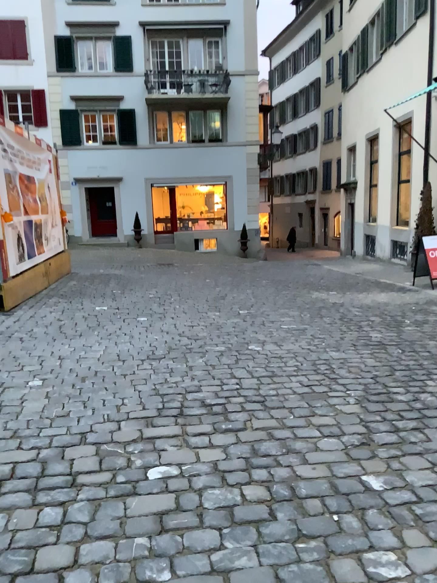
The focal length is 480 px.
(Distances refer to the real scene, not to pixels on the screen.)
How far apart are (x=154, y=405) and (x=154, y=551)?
136cm

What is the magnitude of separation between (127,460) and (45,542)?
0.64 meters

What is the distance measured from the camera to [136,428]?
2828 millimetres

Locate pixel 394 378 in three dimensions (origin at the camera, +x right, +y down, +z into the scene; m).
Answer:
(1.35, 0.71, 3.69)

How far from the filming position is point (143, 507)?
6.80 ft

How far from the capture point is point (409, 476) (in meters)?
2.32

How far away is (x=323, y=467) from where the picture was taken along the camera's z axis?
2400mm

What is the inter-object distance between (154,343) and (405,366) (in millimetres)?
2225

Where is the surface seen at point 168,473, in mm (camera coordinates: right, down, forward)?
(-238, 913, 2336)

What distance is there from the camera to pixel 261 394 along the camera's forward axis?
3.38 m

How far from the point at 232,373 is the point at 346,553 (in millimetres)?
2041

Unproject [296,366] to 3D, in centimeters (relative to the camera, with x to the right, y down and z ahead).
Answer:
(65, 67, 398)

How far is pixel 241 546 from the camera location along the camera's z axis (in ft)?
6.07

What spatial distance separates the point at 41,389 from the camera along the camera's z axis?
3.43m

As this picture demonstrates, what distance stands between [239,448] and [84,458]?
81 centimetres

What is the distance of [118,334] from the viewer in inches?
193

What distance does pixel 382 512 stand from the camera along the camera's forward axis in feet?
6.72

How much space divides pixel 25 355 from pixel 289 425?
8.39ft
